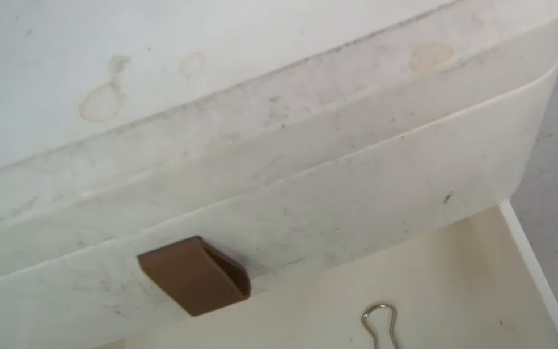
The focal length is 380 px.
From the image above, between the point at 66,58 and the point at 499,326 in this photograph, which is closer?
the point at 66,58

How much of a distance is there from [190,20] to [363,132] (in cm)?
7.3

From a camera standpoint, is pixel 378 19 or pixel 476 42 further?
pixel 378 19

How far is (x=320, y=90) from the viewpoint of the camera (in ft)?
0.293

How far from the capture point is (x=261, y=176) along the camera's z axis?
0.349 feet

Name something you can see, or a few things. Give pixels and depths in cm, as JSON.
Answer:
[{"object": "open drawer", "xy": [536, 280], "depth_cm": 13.6}]

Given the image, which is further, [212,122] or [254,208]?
[254,208]

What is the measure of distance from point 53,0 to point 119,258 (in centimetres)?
10.1

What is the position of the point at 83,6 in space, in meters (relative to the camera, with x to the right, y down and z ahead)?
(-0.069, -0.058, 0.162)

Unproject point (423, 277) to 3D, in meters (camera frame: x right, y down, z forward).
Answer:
(0.086, 0.057, 0.215)

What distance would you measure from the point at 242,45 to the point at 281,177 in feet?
0.135

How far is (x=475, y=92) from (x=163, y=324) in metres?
0.161

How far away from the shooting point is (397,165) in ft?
0.366

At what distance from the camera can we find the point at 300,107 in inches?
3.54

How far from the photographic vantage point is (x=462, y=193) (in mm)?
135

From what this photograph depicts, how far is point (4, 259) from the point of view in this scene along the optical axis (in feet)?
0.405

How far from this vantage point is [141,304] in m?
0.166

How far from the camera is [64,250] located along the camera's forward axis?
124 millimetres
